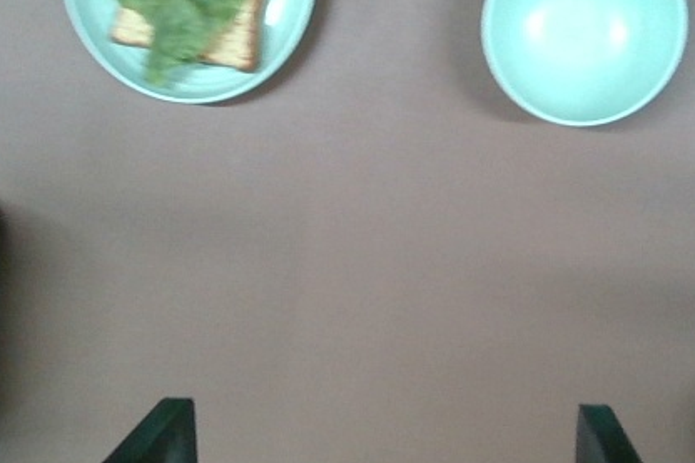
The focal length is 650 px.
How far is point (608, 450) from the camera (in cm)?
12.7
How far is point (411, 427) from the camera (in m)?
0.55
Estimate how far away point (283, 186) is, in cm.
53.2
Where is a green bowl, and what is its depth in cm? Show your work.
Pixel: (583, 10)
Edge pixels: (481, 24), (687, 24)
Apparent size = 687 - 481 = 206 px
Actual size ~ 13.8 cm
Depth = focal length * actual size / apparent size = 650 * 13.8 / 206 = 43.5 cm
